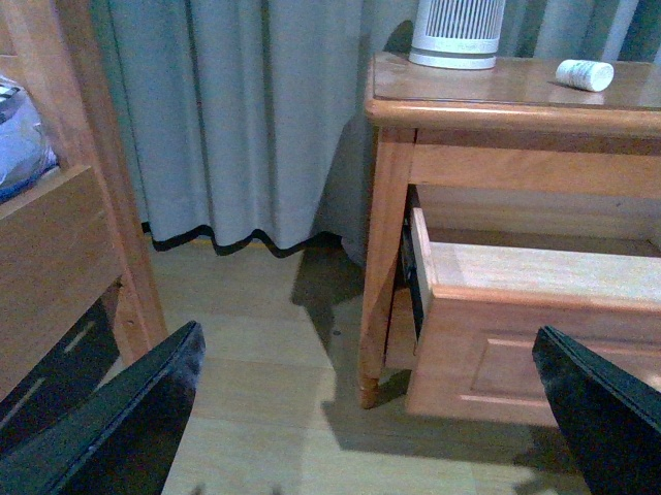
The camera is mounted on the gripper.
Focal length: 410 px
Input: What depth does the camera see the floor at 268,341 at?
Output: About 31.2 inches
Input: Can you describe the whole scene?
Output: A wooden desk stands on the right with an open drawer, and a white cylindrical object and a small white roll-shaped item rest on its top. A long curtain hangs in the background above a pale floor, and a wooden frame with a bluish plastic-like bundle is on the left. Two dark gripper fingers reach in from the bottom corners.
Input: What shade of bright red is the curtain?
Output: It isn't red; it's blue-grey.
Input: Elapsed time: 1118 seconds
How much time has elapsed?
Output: The elapsed time is 1118 seconds.
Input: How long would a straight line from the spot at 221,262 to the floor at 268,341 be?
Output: About 12.5 inches
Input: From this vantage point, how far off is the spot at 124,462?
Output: About 2.7 inches
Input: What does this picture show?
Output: It shows a room with a wooden desk whose drawer is pulled open, a curtain behind it, and dark gripper fingers at the lower edges.
